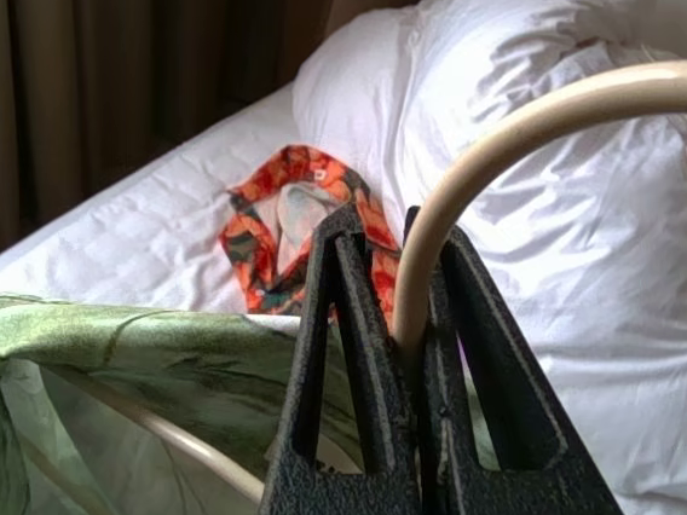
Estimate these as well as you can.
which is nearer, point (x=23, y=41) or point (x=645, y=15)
Point (x=645, y=15).
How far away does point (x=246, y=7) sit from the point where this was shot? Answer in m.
2.17 meters.
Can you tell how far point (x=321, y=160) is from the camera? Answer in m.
1.21 meters.
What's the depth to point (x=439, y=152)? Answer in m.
1.06 meters.
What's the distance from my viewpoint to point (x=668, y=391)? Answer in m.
0.92 meters.
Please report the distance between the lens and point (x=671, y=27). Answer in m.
1.38 meters.
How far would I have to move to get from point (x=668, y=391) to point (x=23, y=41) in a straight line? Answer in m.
1.49 meters.
